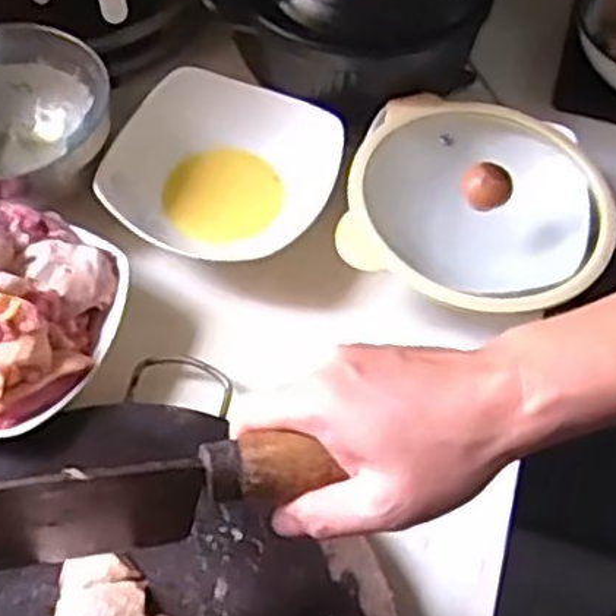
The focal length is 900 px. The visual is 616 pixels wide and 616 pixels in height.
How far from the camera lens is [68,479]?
37.5cm

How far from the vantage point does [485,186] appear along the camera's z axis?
2.089 feet

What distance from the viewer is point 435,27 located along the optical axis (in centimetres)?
68.5

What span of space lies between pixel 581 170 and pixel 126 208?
1.115 ft

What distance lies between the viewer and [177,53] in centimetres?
76.8

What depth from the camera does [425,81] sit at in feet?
2.278

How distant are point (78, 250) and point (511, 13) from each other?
1.609 feet

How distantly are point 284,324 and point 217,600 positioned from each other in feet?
0.683

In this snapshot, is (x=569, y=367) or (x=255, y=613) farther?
(x=255, y=613)

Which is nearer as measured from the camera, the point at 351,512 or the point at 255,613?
the point at 351,512

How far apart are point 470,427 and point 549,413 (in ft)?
0.111

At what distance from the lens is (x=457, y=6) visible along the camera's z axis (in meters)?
0.700

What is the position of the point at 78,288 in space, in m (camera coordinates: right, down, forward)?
(-0.155, -0.013, 0.600)

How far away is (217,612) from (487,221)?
0.341 meters

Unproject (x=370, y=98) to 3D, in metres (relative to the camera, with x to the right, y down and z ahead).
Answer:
(0.049, -0.164, 0.701)

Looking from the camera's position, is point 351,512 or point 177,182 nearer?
point 351,512

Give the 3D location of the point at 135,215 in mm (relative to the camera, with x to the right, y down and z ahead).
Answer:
(-128, -68, 655)

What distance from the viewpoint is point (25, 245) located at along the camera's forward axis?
61.4 cm

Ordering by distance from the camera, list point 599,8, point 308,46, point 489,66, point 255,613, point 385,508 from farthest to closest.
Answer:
point 489,66 > point 599,8 > point 308,46 > point 255,613 > point 385,508

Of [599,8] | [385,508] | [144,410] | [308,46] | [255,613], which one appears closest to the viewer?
[385,508]

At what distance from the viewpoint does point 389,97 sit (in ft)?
2.286

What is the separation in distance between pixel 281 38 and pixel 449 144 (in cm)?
15.0

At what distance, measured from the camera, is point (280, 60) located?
685 mm
